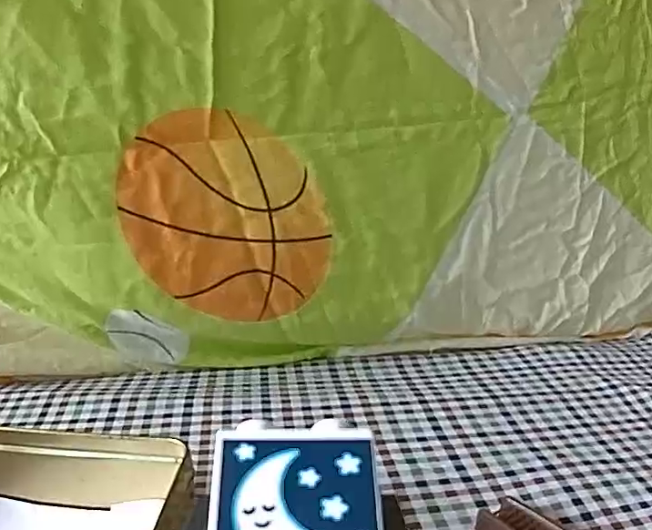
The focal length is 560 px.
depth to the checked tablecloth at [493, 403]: 15 inches
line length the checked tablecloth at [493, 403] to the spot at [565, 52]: 12 inches
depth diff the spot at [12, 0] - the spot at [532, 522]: 3 inches
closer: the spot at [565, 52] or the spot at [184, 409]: the spot at [184, 409]
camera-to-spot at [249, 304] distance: 16 inches
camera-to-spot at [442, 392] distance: 16 inches
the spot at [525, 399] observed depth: 15 inches
